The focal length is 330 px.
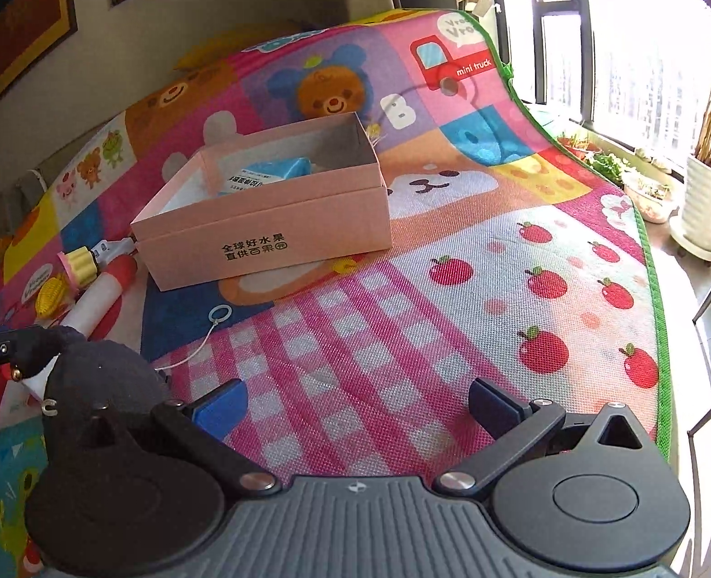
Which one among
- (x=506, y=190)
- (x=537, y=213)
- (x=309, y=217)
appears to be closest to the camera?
(x=309, y=217)

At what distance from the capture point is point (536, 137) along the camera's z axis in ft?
1.297

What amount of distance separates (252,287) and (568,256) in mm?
240

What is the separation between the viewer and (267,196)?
0.217 m

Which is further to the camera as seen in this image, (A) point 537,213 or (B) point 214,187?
(B) point 214,187

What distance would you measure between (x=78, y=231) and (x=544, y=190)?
654mm

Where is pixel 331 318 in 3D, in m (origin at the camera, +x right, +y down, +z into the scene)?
(-0.014, 0.018, 0.204)

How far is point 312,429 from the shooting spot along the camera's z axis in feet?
0.484

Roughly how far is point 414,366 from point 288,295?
10.4 centimetres

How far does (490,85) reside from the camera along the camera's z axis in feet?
1.303

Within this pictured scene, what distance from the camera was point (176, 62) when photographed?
93.3 centimetres

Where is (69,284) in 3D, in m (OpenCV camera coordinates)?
(-0.305, -0.009, 0.267)

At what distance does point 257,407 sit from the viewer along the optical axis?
161 mm

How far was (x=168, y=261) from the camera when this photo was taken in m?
0.240

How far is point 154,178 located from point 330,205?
34.4 centimetres

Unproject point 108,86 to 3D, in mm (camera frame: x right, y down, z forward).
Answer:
(-983, -821, 902)

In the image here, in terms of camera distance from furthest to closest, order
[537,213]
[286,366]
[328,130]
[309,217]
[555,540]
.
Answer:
[328,130] → [537,213] → [309,217] → [286,366] → [555,540]

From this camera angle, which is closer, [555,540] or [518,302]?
[555,540]

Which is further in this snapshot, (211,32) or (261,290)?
(211,32)

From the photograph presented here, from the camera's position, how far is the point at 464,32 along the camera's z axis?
36.0 cm

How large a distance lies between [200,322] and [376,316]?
0.406 feet

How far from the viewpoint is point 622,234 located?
0.249 metres

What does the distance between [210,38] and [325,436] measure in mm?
1141
